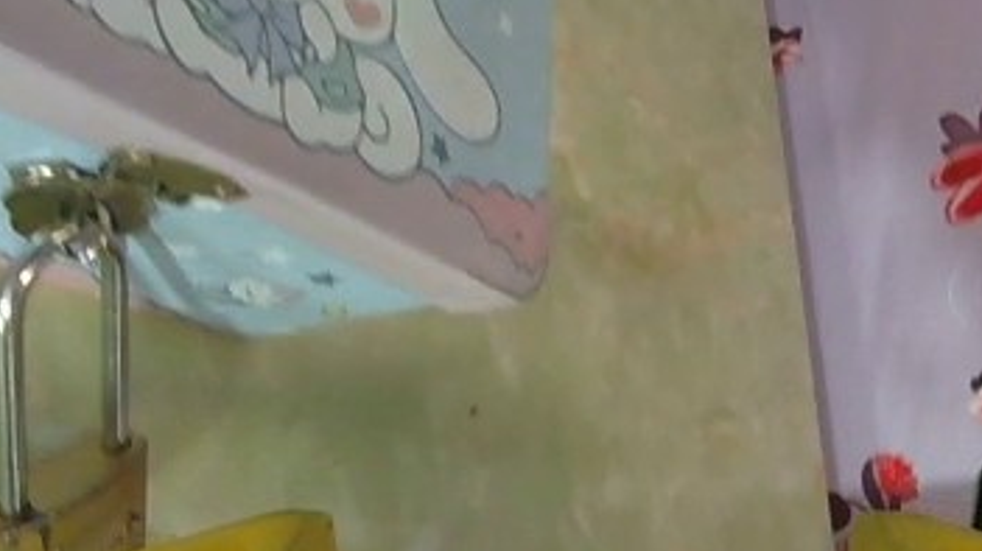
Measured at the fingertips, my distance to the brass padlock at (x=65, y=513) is 4.7 in.
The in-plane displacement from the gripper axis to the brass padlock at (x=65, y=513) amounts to 3.3 in to the left and 2.5 in down.
